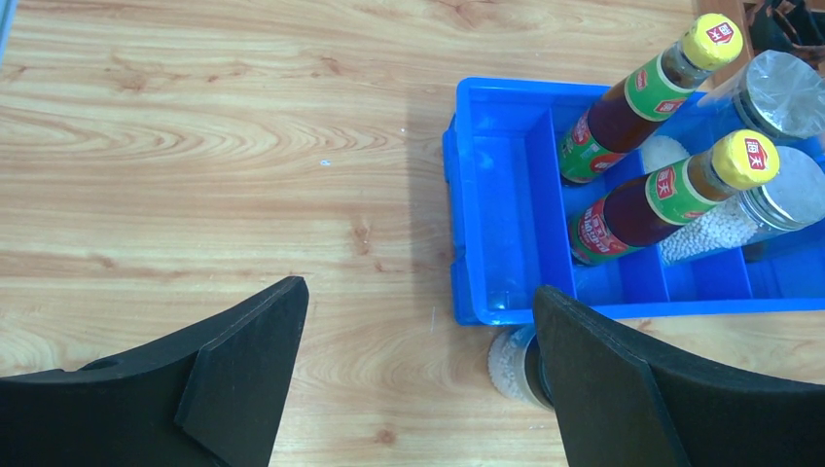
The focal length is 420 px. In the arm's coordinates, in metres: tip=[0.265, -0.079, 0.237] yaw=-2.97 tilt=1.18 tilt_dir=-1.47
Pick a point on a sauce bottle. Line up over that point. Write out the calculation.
Sauce bottle: pixel (640, 102)
Spot straight below the gripper: (379, 336)
Error right in the image ~ 0.169 m
Error up in the image ~ 0.155 m
Image right, in the arm's axes = (cos(yaw), sin(yaw)) = (cos(-2.97), sin(-2.97)) = (-0.985, -0.171)
Image up, in the arm's axes = (-sin(yaw), cos(yaw)) = (0.171, -0.985)
Move = error right * image right + error up * image up = 0.169 * (-0.985, -0.171) + 0.155 * (0.171, -0.985) = (-0.140, -0.182) m
Goal = tip + move = (0.265, -0.079) + (-0.140, -0.182) = (0.125, -0.261) m
Length of the move = sqrt((-0.140)**2 + (-0.182)**2) = 0.230 m
Lined up before moving (within 0.02 m)? 0.230 >= 0.02, so no
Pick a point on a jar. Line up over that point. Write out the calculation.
Jar: pixel (777, 208)
Spot straight below the gripper: (379, 336)
Error right in the image ~ 0.247 m
Error up in the image ~ 0.077 m
Image right, in the arm's axes = (cos(yaw), sin(yaw)) = (cos(-2.97), sin(-2.97)) = (-0.985, -0.171)
Image up, in the arm's axes = (-sin(yaw), cos(yaw)) = (0.171, -0.985)
Move = error right * image right + error up * image up = 0.247 * (-0.985, -0.171) + 0.077 * (0.171, -0.985) = (-0.230, -0.118) m
Goal = tip + move = (0.265, -0.079) + (-0.230, -0.118) = (0.035, -0.197) m
Length of the move = sqrt((-0.230)**2 + (-0.118)**2) = 0.259 m
Lined up before moving (within 0.02 m)? 0.259 >= 0.02, so no
